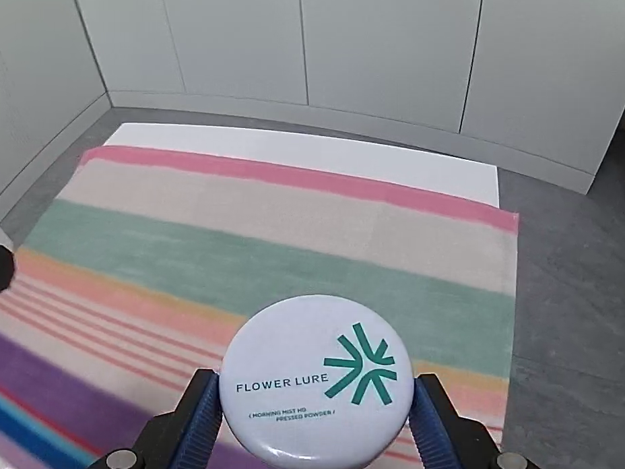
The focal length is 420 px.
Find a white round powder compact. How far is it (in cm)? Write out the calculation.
Location: (315, 377)
Edges: (219, 386), (413, 386)
Span in the image = 413 - 219 = 194 px
Physical span ≈ 5.4 cm
Distance from the camera = focal length · physical span / span in the image = 420 · 5.4 / 194 = 11.7 cm
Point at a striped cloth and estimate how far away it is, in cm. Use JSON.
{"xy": [154, 255], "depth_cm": 40.1}
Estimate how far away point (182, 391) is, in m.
0.315
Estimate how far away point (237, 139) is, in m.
0.506
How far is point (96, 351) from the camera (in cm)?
33.9
